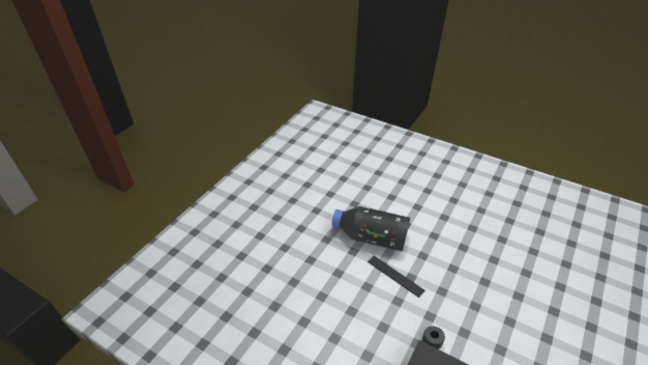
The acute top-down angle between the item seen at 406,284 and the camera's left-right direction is 43 degrees.
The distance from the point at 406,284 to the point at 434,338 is 9.3 cm.
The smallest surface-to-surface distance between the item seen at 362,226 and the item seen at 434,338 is 13.5 cm.
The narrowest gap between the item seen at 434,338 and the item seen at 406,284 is 5.8 cm.
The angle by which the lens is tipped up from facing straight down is 49 degrees.
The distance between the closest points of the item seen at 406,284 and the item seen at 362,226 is 1.7 cm.
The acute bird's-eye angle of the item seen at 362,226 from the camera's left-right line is 18 degrees.
